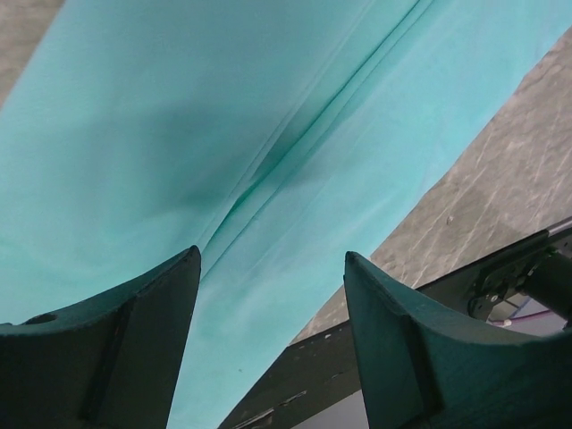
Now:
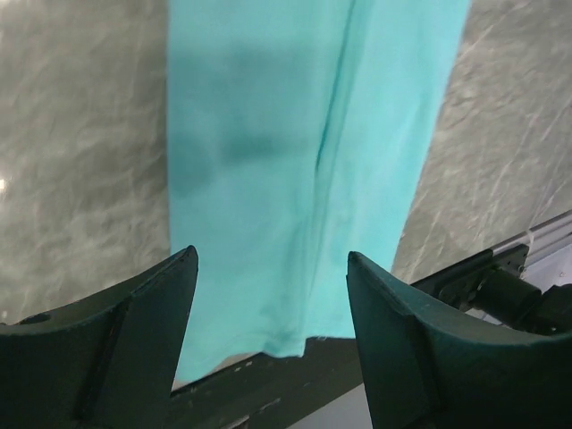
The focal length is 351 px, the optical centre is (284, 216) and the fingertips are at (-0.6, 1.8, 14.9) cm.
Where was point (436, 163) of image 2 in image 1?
[500, 134]
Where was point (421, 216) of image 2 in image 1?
[474, 197]
